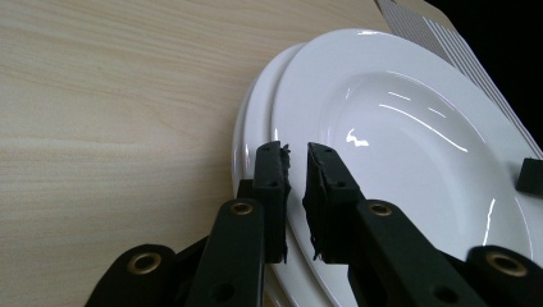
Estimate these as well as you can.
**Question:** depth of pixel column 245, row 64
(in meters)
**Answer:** 0.207 m.

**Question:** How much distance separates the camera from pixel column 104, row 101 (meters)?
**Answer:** 0.140 m.

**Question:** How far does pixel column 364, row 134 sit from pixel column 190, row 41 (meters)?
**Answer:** 0.136 m.

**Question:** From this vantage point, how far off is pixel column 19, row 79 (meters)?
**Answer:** 0.125 m.

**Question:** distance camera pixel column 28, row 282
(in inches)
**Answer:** 3.8 in.

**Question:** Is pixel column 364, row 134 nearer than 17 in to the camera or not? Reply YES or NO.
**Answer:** YES.

